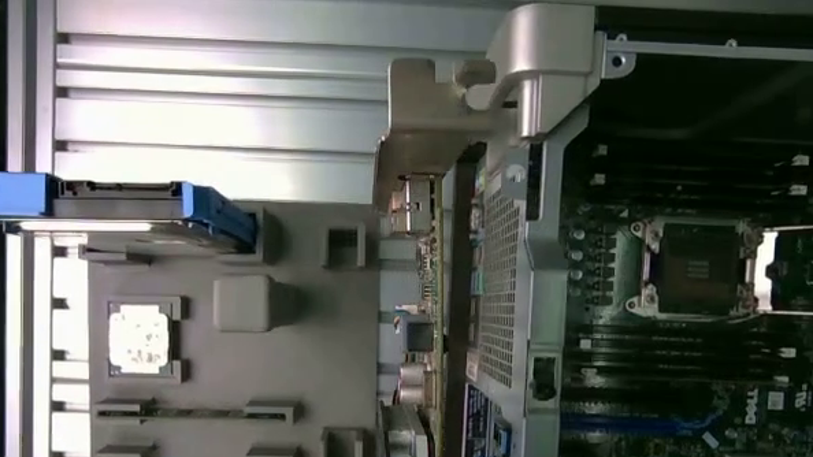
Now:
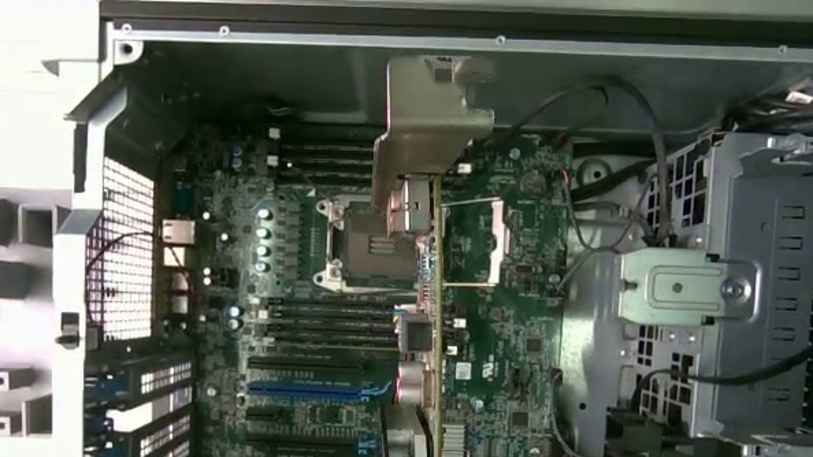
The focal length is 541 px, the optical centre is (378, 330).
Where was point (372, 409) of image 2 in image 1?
[682, 442]
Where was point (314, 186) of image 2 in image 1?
[627, 206]
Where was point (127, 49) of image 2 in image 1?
[616, 62]
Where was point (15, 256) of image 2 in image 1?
[285, 277]
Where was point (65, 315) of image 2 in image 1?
[539, 361]
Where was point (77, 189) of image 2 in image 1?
[531, 217]
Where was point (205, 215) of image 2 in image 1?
hidden
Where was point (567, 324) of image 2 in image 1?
out of view
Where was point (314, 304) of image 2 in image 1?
[625, 332]
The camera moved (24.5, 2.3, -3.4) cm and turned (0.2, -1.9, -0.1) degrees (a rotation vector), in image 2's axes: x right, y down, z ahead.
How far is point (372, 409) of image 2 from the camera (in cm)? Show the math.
In image 1: (682, 442)
Lens distortion: small
Corrected for the turn = (682, 442) rotated by (-0.2, 1.9, 0.1) degrees = (706, 447)
Shift in x = 706 − 372 = 334 px
Pixels from centre = 706 − 378 = 328 px
Depth = (focal length × move right − pixels from centre × move ahead) / shift = (541 × 24.5 − 328 × (-3.4)) / 334 = (13254.5 − (-1115.2)) / 334 = 14369.7 / 334 = 43.0 cm
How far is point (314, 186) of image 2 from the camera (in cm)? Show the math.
In image 1: (627, 206)
Lens distortion: small
Corrected for the turn = (627, 206) rotated by (-0.2, 1.9, 0.1) degrees = (649, 206)
Shift in x = 649 − 314 = 335 px
Pixels from centre = 649 − 378 = 271 px
Depth = (focal length × move right − pixels from centre × move ahead) / shift = (541 × 24.5 − 271 × (-3.4)) / 335 = (13254.5 − (-921.4)) / 335 = 14175.9 / 335 = 42.3 cm
